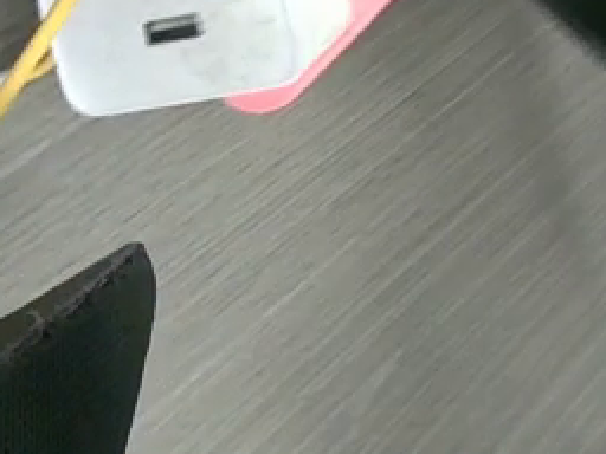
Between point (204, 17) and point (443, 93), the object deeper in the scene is point (443, 93).
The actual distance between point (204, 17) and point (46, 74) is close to 8cm.
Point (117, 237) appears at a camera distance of 28cm.
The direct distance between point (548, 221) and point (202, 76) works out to 22cm.
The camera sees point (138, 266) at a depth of 15cm.
